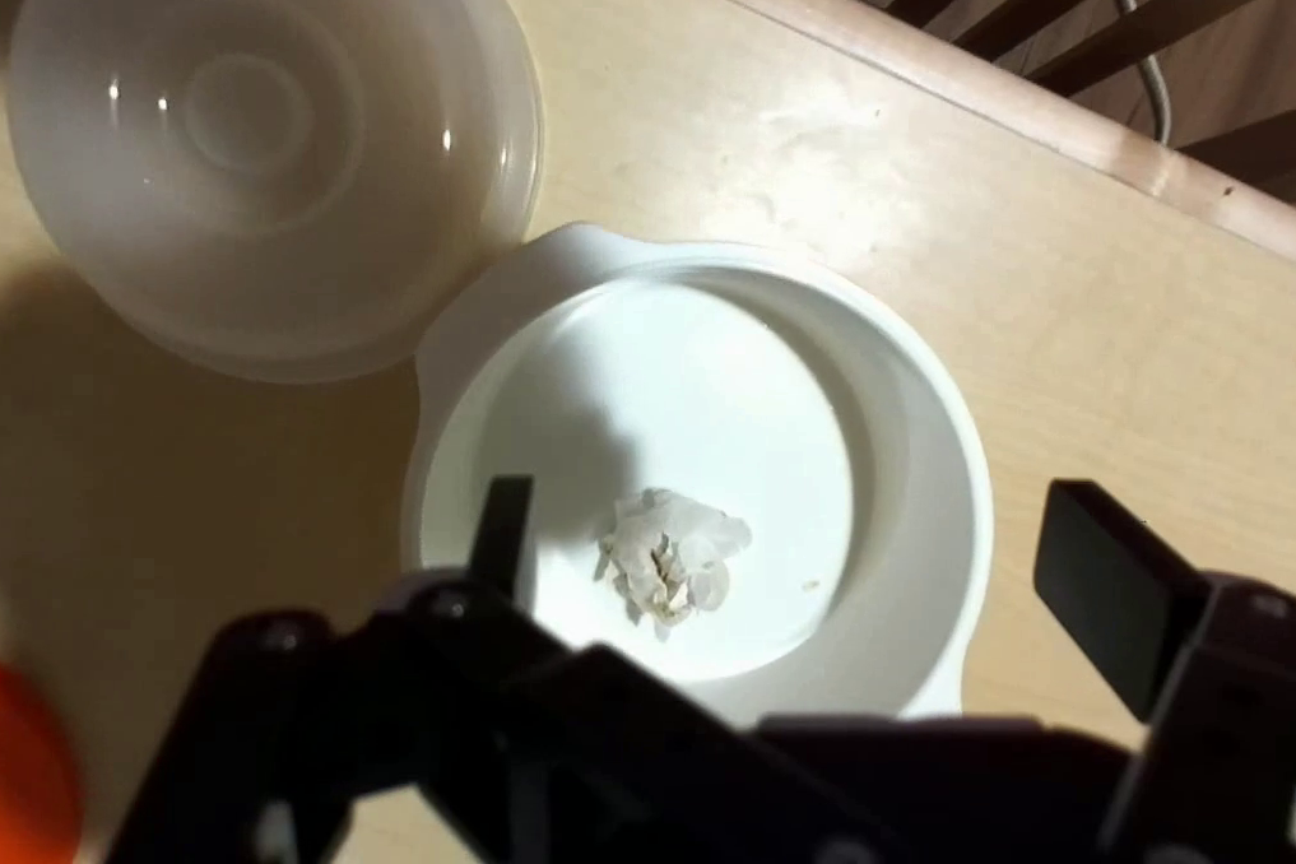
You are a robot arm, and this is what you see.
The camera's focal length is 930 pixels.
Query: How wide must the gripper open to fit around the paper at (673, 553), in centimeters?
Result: 6.1 cm
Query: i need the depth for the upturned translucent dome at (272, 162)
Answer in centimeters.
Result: 33.6 cm
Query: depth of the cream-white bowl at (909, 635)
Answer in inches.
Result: 14.5 in
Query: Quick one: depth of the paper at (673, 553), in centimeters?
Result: 40.8 cm
